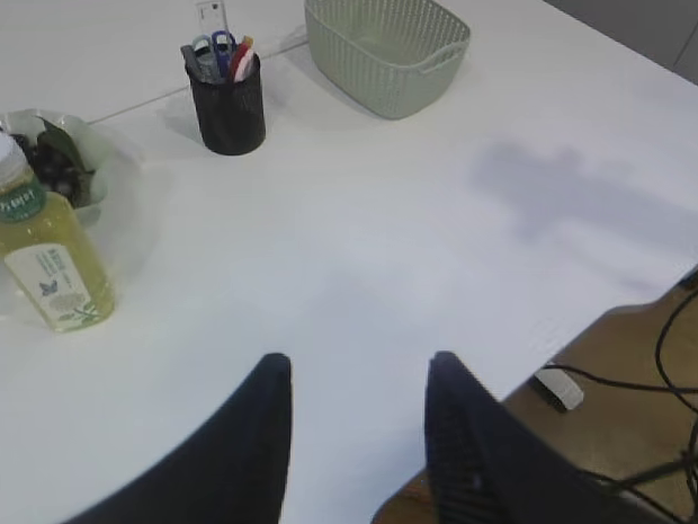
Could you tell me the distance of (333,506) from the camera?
0.450 metres

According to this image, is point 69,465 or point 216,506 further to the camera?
point 69,465

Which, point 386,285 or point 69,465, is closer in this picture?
point 69,465

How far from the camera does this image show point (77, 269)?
1.543 ft

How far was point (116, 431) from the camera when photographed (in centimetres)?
47.7

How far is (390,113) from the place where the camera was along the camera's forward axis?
0.728m

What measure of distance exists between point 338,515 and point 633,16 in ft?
4.797

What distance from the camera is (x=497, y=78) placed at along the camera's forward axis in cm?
80.1

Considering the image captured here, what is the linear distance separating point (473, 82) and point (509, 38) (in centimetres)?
13.7

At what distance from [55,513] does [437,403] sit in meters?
0.444

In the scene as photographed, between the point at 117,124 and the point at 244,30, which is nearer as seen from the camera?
the point at 117,124

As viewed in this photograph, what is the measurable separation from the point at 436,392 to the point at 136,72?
2.571ft

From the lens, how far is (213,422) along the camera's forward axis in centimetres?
9.0

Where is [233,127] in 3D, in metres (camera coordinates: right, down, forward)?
(-0.135, -0.157, 0.647)

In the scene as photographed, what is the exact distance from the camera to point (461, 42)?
0.693m

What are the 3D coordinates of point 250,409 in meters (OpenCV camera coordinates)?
(-0.016, 0.024, 0.093)

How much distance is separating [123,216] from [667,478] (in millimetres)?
1232

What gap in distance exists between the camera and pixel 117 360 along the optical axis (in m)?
0.515

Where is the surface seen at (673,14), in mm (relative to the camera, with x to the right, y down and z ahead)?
(792, -605, 1344)

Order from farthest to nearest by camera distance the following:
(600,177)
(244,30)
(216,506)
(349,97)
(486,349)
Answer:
(244,30) → (349,97) → (600,177) → (486,349) → (216,506)

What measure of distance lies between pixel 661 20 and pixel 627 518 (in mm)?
1629

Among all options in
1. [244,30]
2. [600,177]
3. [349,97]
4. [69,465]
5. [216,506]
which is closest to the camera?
[216,506]

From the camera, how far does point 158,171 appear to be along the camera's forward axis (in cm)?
65.7
